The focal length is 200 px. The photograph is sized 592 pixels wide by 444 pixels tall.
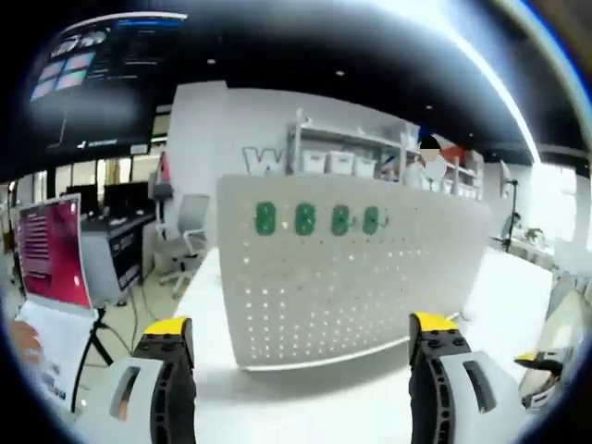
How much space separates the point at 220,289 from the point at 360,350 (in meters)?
0.486

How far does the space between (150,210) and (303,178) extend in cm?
268.4

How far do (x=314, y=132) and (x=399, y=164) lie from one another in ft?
4.890

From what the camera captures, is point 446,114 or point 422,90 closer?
point 422,90

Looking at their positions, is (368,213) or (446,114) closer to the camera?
(368,213)

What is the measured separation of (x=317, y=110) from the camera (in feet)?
8.347

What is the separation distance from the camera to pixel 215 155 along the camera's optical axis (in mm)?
2334

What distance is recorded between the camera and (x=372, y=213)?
0.283m

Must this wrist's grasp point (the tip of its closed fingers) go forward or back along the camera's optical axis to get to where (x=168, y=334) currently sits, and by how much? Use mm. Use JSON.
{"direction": "back", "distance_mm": 43}

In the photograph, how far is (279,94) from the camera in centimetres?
238.4

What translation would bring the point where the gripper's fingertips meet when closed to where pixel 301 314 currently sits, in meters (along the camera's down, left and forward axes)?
(0.092, -0.006, 0.176)

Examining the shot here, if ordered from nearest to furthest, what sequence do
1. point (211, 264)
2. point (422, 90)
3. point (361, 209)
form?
1. point (361, 209)
2. point (211, 264)
3. point (422, 90)

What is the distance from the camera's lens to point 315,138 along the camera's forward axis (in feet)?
7.997

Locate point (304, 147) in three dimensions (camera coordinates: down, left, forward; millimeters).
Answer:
(-1095, -80, 2572)

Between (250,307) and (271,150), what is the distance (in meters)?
2.570

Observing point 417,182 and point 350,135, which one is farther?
point 350,135

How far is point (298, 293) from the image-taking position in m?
0.289

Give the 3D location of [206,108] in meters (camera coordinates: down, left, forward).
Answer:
(-1.605, 1.253, 2.112)

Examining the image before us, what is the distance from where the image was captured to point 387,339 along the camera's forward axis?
37.5 centimetres

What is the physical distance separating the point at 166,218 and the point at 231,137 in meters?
1.416

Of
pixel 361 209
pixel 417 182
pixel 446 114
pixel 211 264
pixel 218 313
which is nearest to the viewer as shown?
pixel 361 209

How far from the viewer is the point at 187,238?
1.615 meters

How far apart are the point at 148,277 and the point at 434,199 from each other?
2.728 m

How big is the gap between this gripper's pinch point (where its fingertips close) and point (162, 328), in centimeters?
8.9

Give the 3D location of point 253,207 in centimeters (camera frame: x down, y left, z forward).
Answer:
(-2.4, 5.7, 24.6)

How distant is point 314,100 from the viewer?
250.2 cm

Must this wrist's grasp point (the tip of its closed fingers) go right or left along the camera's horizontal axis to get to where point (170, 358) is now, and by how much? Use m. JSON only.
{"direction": "left", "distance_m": 0.057}
